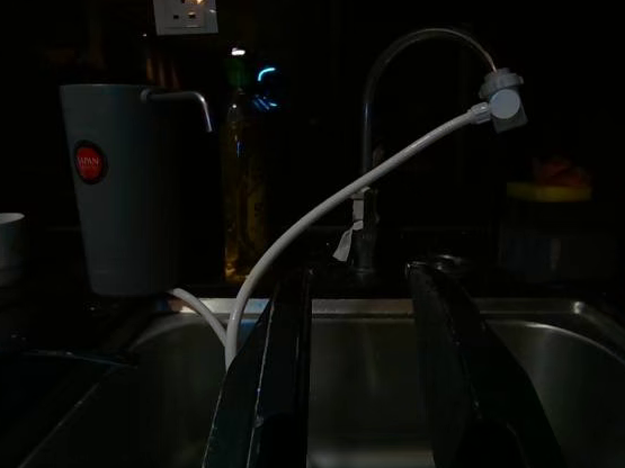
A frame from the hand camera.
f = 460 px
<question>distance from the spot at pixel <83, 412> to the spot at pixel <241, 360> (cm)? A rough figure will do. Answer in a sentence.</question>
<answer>A straight line from the spot at pixel <83, 412> to the spot at pixel <241, 360> would be 38 cm long.</answer>
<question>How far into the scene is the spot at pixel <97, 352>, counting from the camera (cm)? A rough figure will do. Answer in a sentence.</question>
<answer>The spot at pixel <97, 352> lies at roughly 43 cm from the camera.</answer>
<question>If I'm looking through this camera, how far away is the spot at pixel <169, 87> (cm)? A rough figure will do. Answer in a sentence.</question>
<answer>Relative to the camera, the spot at pixel <169, 87> sits at a depth of 61 cm.</answer>
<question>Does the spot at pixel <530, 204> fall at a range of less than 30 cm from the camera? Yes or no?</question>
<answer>no</answer>
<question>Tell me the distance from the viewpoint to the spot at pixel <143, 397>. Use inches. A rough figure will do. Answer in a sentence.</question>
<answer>Relative to the camera, the spot at pixel <143, 397> sits at a depth of 19 in.</answer>
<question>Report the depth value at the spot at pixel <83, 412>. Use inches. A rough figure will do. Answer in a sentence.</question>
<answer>The spot at pixel <83, 412> lies at roughly 15 in from the camera.</answer>
